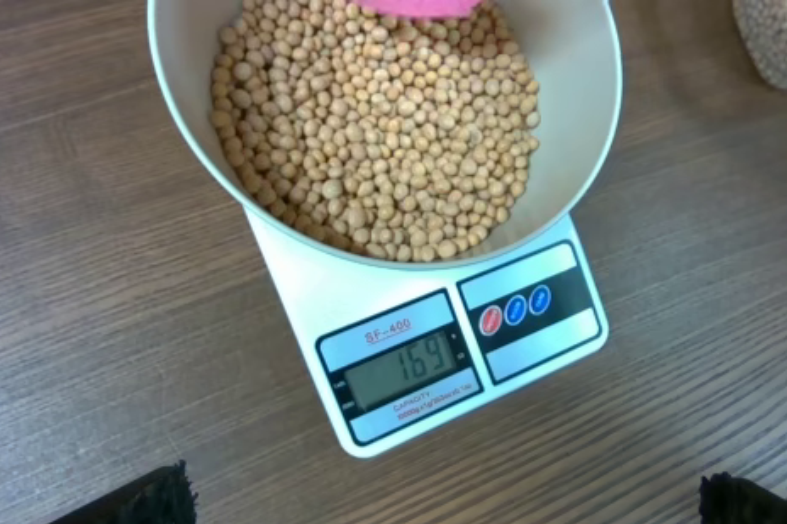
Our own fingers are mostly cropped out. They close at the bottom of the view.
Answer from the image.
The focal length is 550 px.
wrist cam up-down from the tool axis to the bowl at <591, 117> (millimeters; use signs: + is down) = -43
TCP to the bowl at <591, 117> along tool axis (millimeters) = 163
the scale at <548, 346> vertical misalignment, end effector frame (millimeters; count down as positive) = 73
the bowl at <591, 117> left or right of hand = right
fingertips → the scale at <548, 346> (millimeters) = 197
